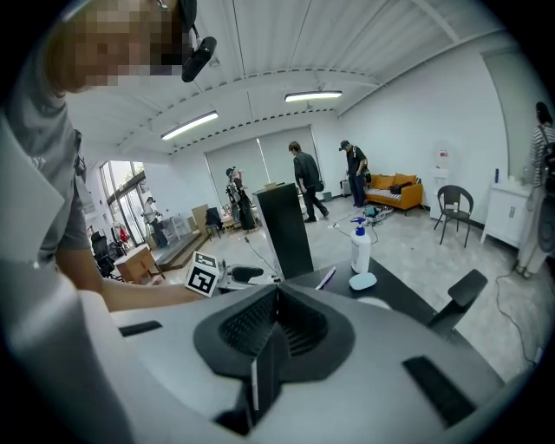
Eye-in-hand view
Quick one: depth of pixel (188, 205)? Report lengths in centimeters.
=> Its depth is about 378.2 centimeters.
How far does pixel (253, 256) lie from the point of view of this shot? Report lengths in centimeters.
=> Looks like 220.0 centimeters.
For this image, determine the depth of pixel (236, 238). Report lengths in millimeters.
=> Roughly 3141 millimeters.
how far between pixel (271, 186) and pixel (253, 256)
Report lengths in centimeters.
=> That's roughly 142.6 centimeters.
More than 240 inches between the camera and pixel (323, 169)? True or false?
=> false
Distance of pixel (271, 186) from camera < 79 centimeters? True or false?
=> false
